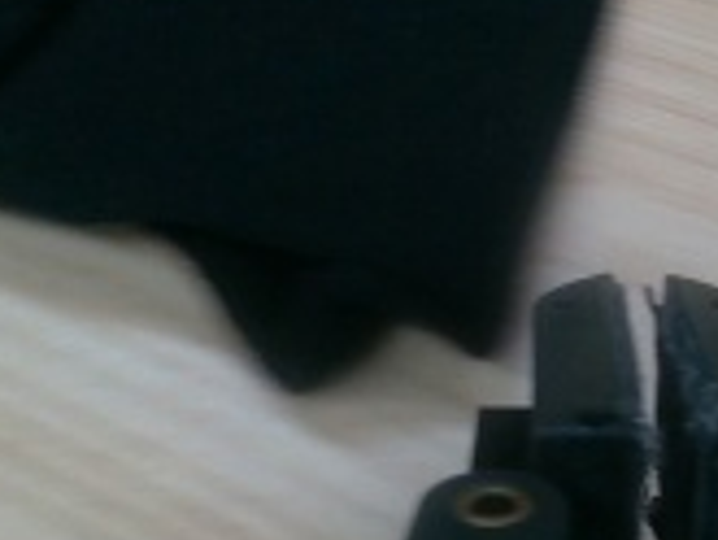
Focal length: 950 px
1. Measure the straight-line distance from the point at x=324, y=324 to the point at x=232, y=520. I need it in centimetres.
2.9 centimetres
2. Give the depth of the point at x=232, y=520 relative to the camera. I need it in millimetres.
132 millimetres
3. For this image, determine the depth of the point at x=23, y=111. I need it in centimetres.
16.0 centimetres
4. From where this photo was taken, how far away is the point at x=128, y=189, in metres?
0.152 metres
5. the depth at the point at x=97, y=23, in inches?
6.5 inches
